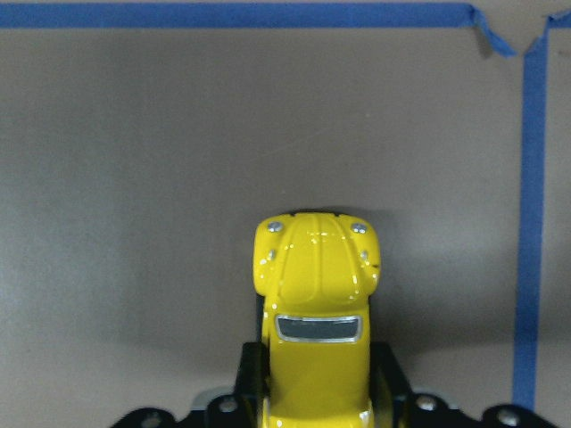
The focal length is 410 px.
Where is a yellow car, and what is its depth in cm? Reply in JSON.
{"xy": [316, 259], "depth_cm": 14.7}
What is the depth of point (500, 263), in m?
0.176
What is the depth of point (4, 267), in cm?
17.3
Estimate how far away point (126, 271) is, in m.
0.174
